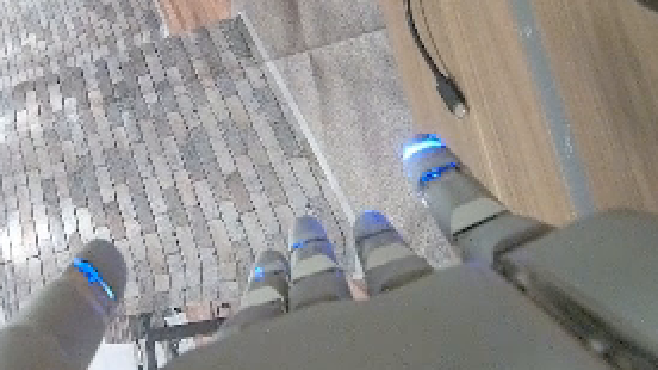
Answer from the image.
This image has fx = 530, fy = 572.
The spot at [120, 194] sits 22in from the camera.
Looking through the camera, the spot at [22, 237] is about 22in away.
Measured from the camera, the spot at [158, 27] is 22in away.
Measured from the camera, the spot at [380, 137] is 22in away.
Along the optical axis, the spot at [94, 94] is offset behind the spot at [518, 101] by 10in.
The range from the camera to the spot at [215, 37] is 22in.
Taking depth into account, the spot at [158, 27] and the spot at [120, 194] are 7in apart.
